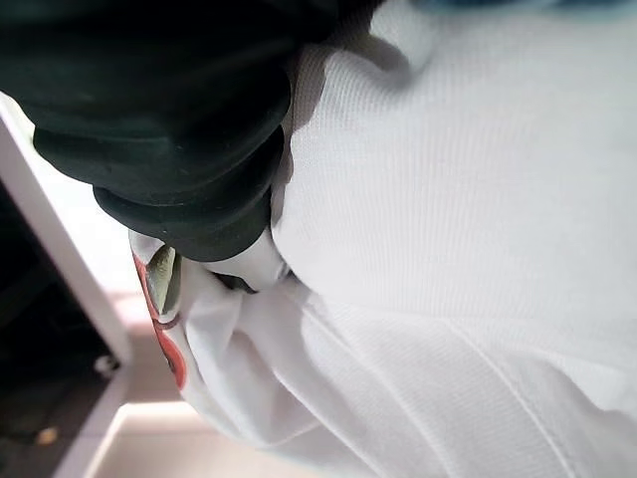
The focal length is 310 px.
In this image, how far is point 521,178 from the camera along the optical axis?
6.1 centimetres

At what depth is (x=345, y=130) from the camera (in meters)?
0.061

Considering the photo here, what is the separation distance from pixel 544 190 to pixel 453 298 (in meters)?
0.028

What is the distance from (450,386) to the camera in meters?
0.083

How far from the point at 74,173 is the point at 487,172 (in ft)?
0.262

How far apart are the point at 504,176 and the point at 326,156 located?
3.5 cm

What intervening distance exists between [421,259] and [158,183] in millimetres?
55

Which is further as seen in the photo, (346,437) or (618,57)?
(346,437)

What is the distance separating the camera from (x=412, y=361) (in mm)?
86

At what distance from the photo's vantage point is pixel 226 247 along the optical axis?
7.5 centimetres

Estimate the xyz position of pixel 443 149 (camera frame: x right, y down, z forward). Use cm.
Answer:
(2.7, -2.0, 6.0)

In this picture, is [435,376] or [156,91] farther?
[435,376]

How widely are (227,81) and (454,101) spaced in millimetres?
40

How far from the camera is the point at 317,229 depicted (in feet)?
0.245

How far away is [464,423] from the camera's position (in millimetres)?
83

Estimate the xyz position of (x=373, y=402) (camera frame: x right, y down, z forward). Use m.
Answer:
(0.021, 0.044, 0.093)

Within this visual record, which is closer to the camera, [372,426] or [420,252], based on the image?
[420,252]

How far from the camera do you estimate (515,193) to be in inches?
2.46

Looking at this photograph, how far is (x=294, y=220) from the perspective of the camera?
0.251 feet

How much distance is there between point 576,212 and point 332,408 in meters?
0.078

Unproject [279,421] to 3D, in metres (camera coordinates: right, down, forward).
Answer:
(-0.008, 0.056, 0.105)
